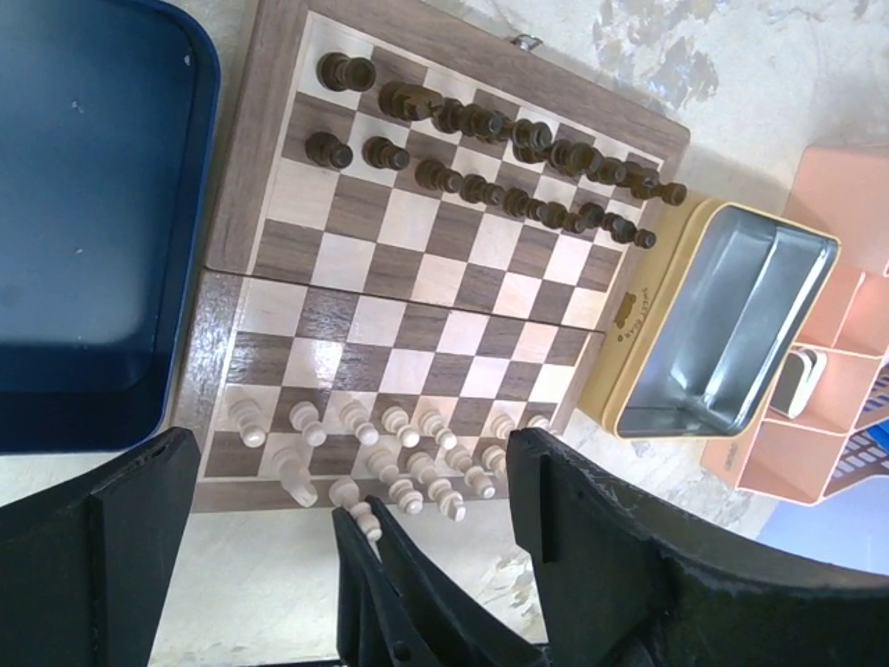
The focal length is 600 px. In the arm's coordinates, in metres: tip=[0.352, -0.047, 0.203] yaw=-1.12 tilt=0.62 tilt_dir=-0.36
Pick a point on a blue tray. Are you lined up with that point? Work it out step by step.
Blue tray: at (3, 125)
Spot straight below the gripper: (213, 264)
Error right in the picture ~ -0.073 m
Error up in the picture ~ 0.063 m
Picture right, in the arm's axes = (cos(yaw), sin(yaw)) = (cos(-1.12), sin(-1.12)) = (0.436, -0.900)
Picture up, in the arm's axes = (-sin(yaw), cos(yaw)) = (0.900, 0.436)
Move = error right * picture right + error up * picture up = -0.073 * (0.436, -0.900) + 0.063 * (0.900, 0.436) = (0.025, 0.093) m
New position = tip + move = (0.352, -0.047) + (0.025, 0.093) = (0.377, 0.046) m
Length of the move = sqrt(0.025**2 + 0.093**2) = 0.096 m
Lined up (within 0.02 m)? 0.096 >= 0.02, so no
